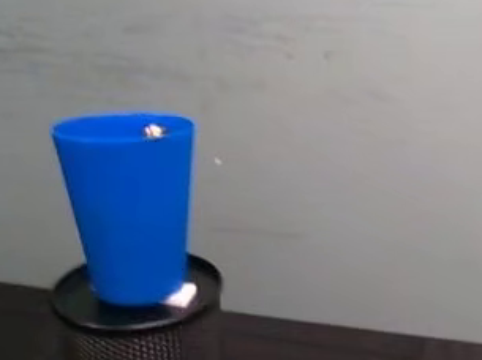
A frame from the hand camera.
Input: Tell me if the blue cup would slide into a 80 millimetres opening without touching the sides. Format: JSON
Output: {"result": true}
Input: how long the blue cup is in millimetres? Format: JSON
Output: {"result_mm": 94}
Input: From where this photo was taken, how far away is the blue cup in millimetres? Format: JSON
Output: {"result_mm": 257}
